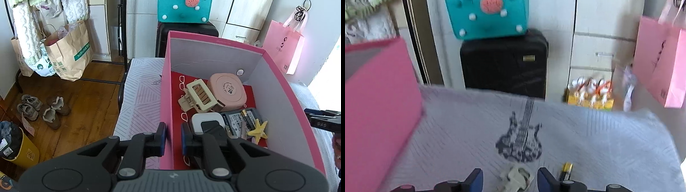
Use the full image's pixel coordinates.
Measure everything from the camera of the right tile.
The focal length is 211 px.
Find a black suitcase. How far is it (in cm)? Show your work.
Position in the image: (503, 63)
Endpoints: (460, 59), (547, 64)
Size in the image = √((547 - 460)² + (64 - 59)²) = 87 px
Real size ≈ 34.7 cm
Distance from the camera = focal length × real size / size in the image = 211 × 34.7 / 87 = 84.2 cm
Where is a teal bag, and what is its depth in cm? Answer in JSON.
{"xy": [488, 12], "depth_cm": 69.4}
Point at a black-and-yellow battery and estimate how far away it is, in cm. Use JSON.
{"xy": [566, 170], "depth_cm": 19.2}
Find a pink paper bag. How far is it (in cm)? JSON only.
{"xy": [662, 60], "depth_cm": 54.3}
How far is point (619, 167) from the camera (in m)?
0.198
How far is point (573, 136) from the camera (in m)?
0.232
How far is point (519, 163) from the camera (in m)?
0.208
